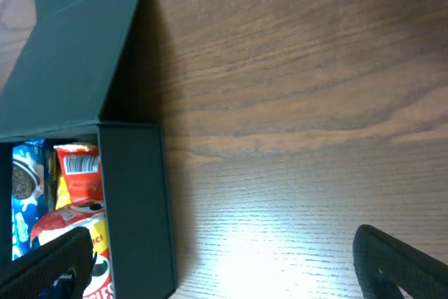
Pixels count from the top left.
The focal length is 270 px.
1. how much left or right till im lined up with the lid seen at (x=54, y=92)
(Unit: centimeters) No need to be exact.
left 17 cm
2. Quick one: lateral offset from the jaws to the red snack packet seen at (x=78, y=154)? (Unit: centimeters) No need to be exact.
left 15 cm
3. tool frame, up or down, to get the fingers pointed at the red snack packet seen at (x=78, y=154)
down
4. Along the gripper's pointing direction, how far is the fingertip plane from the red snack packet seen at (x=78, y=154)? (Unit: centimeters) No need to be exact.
approx. 18 cm
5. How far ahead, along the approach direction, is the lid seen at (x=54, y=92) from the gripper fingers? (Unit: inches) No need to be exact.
approx. 8 in
